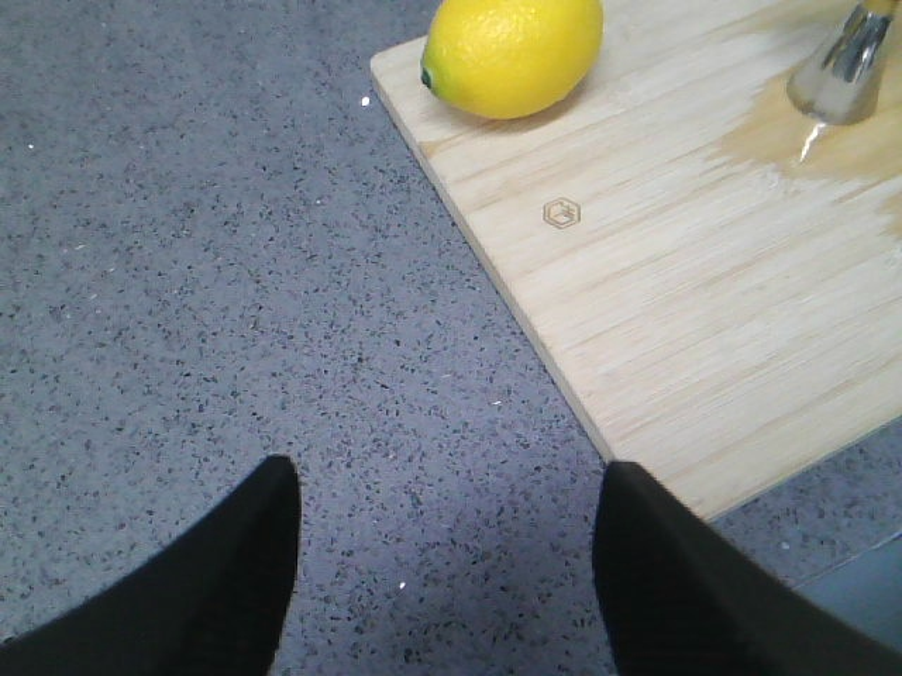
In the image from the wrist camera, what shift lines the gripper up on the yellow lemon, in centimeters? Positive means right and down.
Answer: [2.5, -6.8]
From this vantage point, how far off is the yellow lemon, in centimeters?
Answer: 29.3
